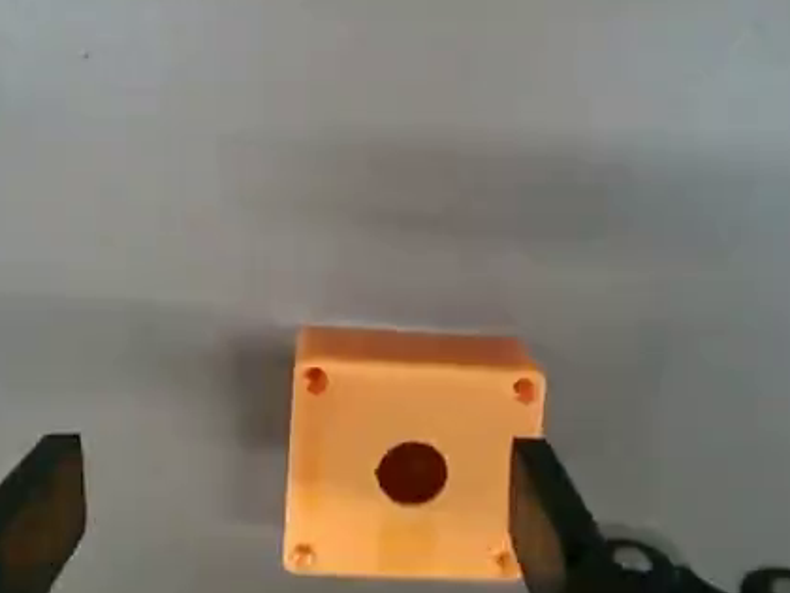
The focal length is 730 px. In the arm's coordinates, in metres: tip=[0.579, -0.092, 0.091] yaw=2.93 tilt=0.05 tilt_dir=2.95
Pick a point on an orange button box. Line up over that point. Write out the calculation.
Orange button box: pixel (412, 454)
Spot straight below the gripper: (304, 354)
Gap right in the image ≈ 0.032 m
Gap up in the image ≈ -0.032 m
Image right, in the arm's axes = (cos(yaw), sin(yaw)) = (cos(2.93), sin(2.93)) = (-0.978, 0.210)
Image up, in the arm's axes = (-sin(yaw), cos(yaw)) = (-0.210, -0.978)
Move = gap right × image right + gap up × image up = 0.032 × (-0.978, 0.210) + (-0.032) × (-0.210, -0.978) = (-0.025, 0.038) m
Goal = tip + move = (0.579, -0.092) + (-0.025, 0.038) = (0.554, -0.054) m
Distance to move = √((-0.025)² + 0.038²) = 0.045 m
Already lined up (within 0.02 m)? 0.045 ≥ 0.02, so no
